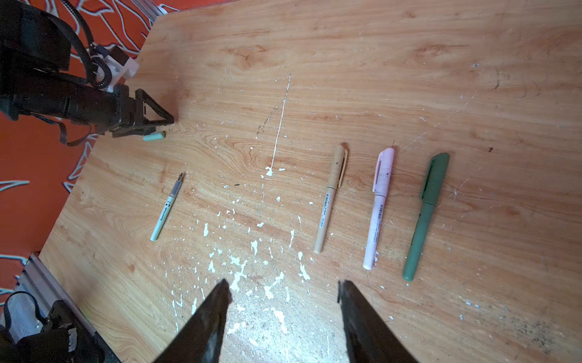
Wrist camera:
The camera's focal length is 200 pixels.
Determine if the tan pen at 338,164 sits right or left of the dark green pen at 439,161 in the picture. left
To end up at the pale green pen at 178,182, should the tan pen at 338,164 be nudged left or right? left
With the pink pen at 386,155 as the reference, is the pale green pen at 178,182 to its left or right in the image? left
The pale green pen at 178,182 doesn't move, so does the pink pen at 386,155 have to travel farther from the camera or closer to the camera to get to it? farther
Does 40 centimeters of forward motion overshoot the tan pen at 338,164, in terms of where the gripper's fingertips end up? Reply YES or NO. YES
Answer farther or closer: relative to the camera, which way must the pale green pen at 178,182 move to reach the dark green pen at 439,161? closer
